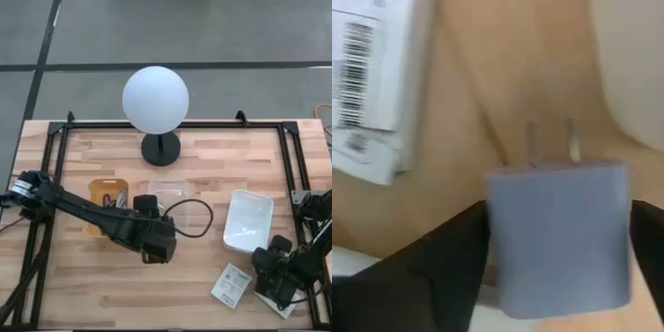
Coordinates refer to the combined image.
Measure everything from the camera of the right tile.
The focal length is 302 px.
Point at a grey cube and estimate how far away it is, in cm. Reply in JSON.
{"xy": [557, 230], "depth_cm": 8.8}
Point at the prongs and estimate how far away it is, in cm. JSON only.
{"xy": [574, 146], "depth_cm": 10.7}
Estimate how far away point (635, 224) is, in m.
0.102
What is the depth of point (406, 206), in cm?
10.7
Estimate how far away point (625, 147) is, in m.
0.109
